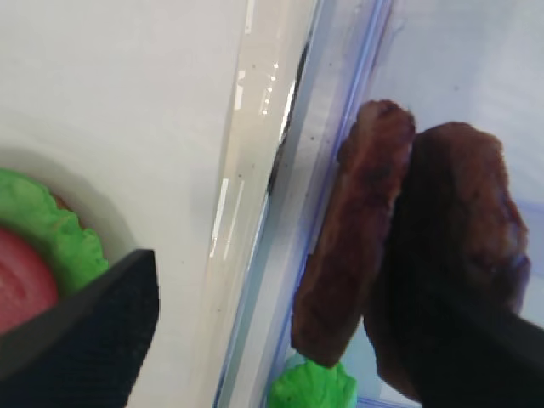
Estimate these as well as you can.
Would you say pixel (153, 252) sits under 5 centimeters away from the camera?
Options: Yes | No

No

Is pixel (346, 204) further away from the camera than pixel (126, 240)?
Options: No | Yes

No

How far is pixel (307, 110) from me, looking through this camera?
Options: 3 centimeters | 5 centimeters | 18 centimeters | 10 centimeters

18 centimeters

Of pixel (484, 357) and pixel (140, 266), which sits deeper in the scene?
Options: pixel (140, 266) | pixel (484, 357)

pixel (140, 266)

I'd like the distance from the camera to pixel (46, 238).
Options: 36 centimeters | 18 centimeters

18 centimeters

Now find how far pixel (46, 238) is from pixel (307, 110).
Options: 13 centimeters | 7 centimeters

13 centimeters

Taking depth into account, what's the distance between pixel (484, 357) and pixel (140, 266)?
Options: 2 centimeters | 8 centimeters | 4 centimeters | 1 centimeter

8 centimeters

